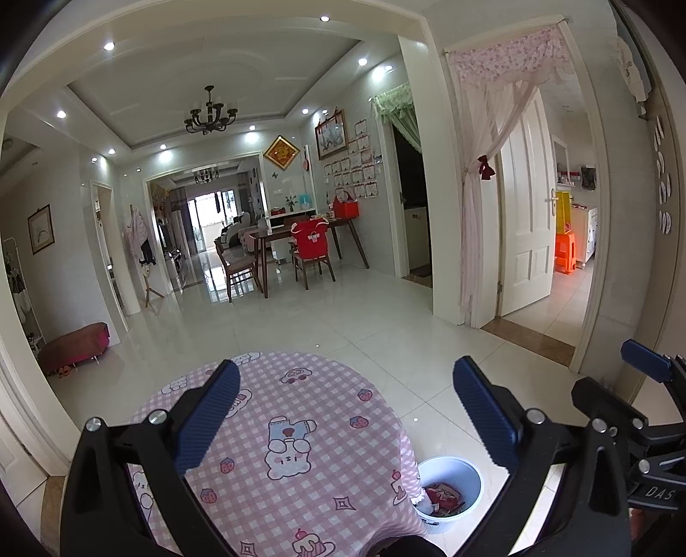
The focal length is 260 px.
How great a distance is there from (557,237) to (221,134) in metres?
5.173

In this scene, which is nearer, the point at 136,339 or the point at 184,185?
the point at 136,339

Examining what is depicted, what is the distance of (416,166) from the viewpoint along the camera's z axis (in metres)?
2.637

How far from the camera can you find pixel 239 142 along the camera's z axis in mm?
3825

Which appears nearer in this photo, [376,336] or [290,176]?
[376,336]

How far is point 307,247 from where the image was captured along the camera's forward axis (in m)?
2.941

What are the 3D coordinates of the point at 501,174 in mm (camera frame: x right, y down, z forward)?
(1091, -785, 1478)

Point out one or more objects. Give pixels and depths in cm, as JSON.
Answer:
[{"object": "tabletop", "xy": [300, 411], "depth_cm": 42.5}]

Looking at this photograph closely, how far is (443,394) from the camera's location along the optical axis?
4.115ft

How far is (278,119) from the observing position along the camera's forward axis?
360.7 cm

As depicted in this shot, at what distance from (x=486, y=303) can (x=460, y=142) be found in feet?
3.759

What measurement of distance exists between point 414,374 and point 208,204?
203.13 inches

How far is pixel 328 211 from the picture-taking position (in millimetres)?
4078

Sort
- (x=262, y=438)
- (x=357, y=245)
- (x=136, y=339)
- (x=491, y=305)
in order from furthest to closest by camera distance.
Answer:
1. (x=357, y=245)
2. (x=136, y=339)
3. (x=491, y=305)
4. (x=262, y=438)

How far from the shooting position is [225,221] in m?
4.992

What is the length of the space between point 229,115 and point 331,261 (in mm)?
2651

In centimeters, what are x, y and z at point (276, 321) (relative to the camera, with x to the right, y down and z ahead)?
(-62.6, 31.6, 238.1)

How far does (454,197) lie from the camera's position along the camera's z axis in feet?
5.140
